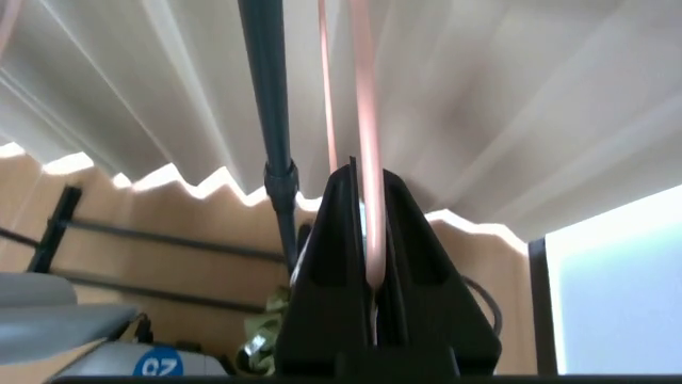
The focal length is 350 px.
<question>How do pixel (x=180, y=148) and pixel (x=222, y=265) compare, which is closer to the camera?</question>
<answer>Pixel (x=180, y=148).</answer>
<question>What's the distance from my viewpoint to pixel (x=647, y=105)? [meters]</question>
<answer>0.619 meters.</answer>
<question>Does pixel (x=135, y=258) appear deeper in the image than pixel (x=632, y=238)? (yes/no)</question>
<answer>Yes.</answer>
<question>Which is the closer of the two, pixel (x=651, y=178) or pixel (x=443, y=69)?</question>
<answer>Pixel (x=443, y=69).</answer>
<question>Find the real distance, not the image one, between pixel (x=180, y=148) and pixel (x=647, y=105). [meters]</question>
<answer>0.958 meters.</answer>
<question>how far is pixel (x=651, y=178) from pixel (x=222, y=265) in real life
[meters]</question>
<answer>1.026 meters.</answer>
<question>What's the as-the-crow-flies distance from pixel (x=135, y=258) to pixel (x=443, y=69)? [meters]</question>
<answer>0.919 meters.</answer>
